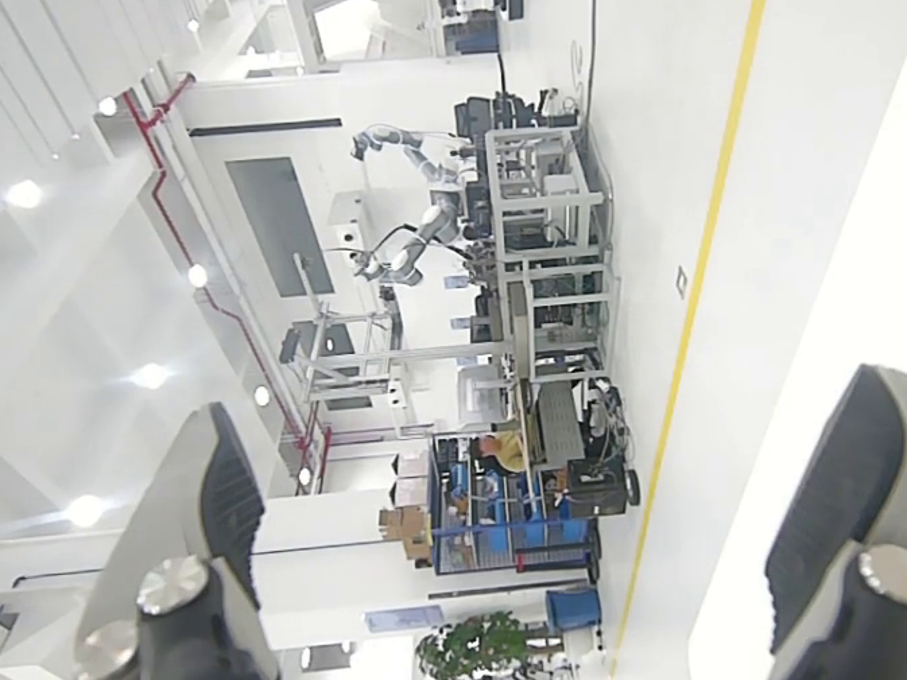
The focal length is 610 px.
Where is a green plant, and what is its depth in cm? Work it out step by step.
Pixel: (489, 640)
Endpoints: (417, 662), (526, 631)
Size in pixels = sqrt((526 - 417)^2 + (662 - 631)^2) = 113 px
Physical size ≈ 109.1 cm
Depth = focal length * physical size / size in pixels = 610 * 109.1 / 113 = 588.9 cm
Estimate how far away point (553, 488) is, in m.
4.423
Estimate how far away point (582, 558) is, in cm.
547.0
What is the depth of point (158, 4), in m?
4.678
